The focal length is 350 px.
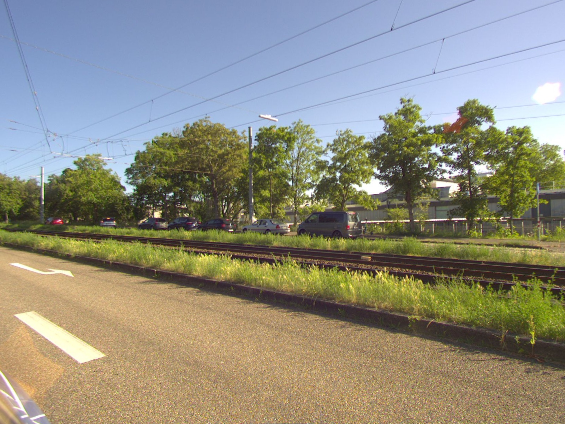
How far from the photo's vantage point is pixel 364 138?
32.9 m

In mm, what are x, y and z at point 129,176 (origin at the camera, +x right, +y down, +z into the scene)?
(-21294, -4830, 49447)

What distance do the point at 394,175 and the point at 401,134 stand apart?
9.59ft

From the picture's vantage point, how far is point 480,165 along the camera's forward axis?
2572 centimetres

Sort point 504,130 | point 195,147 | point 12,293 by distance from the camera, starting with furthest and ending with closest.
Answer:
1. point 195,147
2. point 504,130
3. point 12,293

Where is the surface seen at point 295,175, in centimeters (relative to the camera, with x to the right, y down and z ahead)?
(151, -406, 3976)

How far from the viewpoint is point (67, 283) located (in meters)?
8.13

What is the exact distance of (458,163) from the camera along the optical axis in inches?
1027

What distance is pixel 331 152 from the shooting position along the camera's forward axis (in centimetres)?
3425

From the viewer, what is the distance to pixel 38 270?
34.0 feet

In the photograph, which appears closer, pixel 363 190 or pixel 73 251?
pixel 73 251

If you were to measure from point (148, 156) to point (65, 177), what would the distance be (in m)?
41.4

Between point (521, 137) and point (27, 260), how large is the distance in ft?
96.3

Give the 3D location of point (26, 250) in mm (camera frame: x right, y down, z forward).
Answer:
(-11800, 1737, 16492)

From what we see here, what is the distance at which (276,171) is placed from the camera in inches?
1495

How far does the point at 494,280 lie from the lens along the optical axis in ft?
25.4

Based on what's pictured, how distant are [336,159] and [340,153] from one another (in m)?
2.55

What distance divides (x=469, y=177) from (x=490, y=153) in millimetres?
2564

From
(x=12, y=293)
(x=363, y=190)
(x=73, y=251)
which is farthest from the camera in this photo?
(x=363, y=190)

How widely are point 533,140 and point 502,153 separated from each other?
1.90m

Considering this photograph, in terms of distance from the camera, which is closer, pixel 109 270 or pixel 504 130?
pixel 109 270

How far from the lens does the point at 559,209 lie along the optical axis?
38.4 metres

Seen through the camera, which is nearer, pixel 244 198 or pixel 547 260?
pixel 547 260
